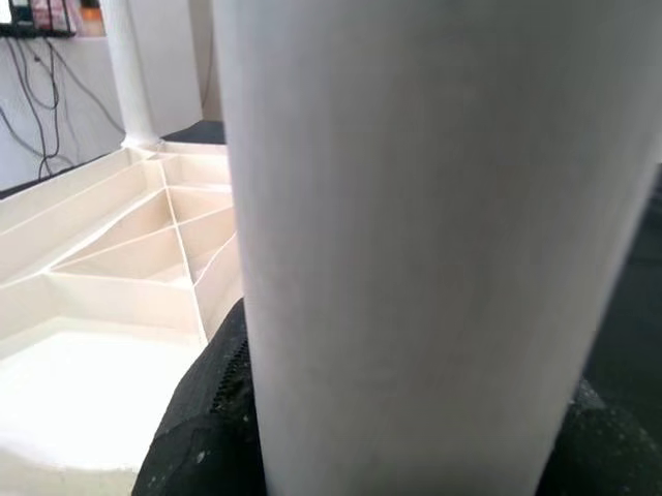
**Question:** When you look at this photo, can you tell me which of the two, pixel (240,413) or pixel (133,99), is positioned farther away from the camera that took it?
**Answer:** I'd go with pixel (133,99).

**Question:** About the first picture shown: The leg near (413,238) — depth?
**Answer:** Around 4.7 centimeters.

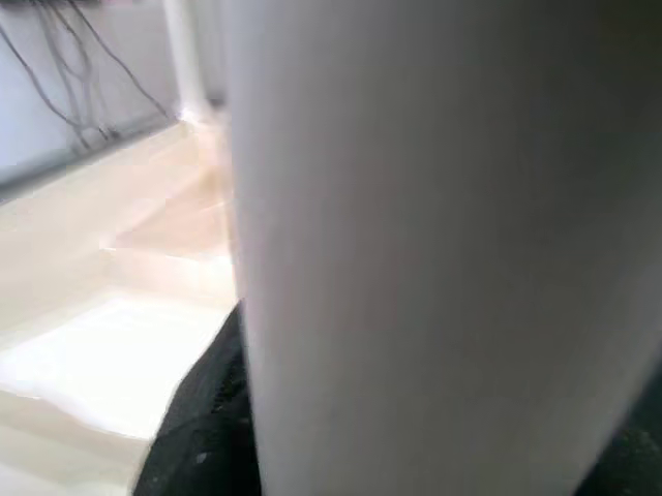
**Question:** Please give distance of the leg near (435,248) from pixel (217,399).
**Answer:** ~4.1 centimeters

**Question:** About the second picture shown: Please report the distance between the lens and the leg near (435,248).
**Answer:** The camera is 4.7 centimeters from the leg near (435,248).

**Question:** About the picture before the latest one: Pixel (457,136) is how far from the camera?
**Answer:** Around 4.2 centimeters.

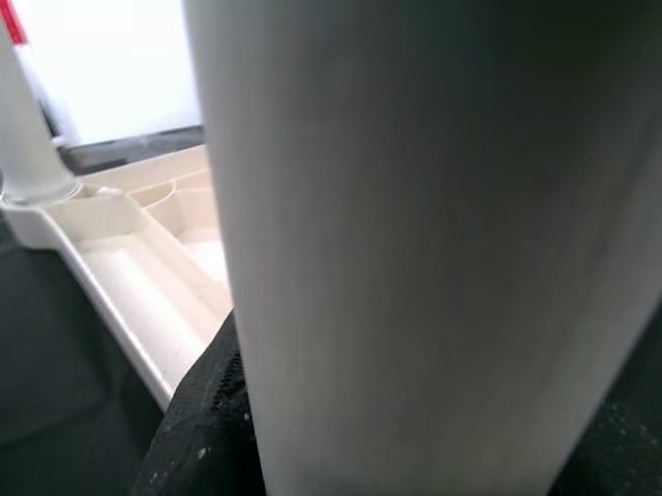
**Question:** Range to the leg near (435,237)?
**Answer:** Estimated at 4.7 centimeters.

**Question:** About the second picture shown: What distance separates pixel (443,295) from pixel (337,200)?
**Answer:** It comes to 1.7 centimeters.

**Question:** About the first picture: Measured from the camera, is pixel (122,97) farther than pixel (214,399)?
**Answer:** Yep

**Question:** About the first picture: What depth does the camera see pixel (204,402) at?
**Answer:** About 6.1 centimeters from the camera.

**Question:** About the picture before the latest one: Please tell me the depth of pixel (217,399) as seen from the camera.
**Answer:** Around 6.4 centimeters.

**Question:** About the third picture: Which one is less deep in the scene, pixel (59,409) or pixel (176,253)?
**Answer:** Going with pixel (59,409).

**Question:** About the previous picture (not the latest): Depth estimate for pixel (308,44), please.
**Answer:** I'd estimate 4.0 centimeters.

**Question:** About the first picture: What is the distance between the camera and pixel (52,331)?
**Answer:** The camera is 23.8 centimeters from pixel (52,331).

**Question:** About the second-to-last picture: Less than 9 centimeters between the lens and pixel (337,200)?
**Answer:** Yep

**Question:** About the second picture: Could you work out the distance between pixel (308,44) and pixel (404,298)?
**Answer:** I get 2.9 centimeters.

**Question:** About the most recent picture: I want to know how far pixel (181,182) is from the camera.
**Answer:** That's 37.3 centimeters.

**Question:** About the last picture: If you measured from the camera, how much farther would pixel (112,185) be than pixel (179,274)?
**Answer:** Something like 5.1 centimeters.

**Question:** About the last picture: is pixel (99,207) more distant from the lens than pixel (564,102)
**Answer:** Yep

